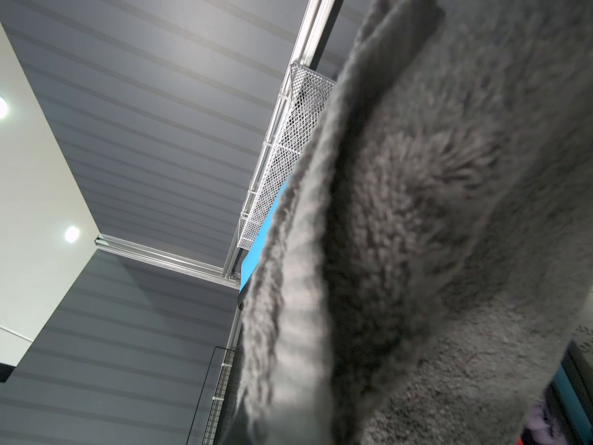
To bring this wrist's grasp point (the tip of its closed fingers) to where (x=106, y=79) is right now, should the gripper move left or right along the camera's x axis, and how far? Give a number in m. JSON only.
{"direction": "left", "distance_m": 0.356}

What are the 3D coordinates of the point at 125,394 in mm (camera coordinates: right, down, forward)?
(-499, 471, 728)

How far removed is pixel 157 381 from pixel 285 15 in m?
0.943

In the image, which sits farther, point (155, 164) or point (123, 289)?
point (123, 289)

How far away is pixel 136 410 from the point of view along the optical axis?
718 millimetres

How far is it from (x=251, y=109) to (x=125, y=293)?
30.03 inches

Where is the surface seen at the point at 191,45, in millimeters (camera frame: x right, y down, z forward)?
(-175, -274, 404)

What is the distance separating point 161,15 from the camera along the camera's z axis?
375mm

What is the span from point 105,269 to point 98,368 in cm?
29.8

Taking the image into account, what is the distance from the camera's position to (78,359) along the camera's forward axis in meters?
0.727

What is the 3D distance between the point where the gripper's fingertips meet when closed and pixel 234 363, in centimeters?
86.9

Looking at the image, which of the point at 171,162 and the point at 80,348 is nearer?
the point at 171,162

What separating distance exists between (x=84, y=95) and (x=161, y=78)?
7.06 inches

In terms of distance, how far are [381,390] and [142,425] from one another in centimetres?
92.9

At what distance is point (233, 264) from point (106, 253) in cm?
46.3

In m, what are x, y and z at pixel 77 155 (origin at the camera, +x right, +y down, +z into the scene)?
(-0.544, -0.156, 0.607)

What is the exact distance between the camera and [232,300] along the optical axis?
0.968m

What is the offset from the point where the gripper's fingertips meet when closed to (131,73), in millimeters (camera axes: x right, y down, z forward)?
(-300, -304, 352)

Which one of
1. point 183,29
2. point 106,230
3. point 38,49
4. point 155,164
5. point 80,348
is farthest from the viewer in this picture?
point 106,230

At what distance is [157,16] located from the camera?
1.237ft

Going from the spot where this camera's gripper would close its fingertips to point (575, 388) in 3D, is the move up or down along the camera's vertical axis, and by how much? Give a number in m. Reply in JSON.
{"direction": "down", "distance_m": 0.119}

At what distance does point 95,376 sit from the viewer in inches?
28.50

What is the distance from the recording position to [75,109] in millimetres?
511

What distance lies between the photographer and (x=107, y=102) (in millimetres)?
495

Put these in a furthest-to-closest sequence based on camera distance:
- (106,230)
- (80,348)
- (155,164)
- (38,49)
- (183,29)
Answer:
1. (106,230)
2. (80,348)
3. (155,164)
4. (38,49)
5. (183,29)

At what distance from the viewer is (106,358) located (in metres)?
0.752

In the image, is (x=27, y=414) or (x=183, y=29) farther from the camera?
(x=27, y=414)
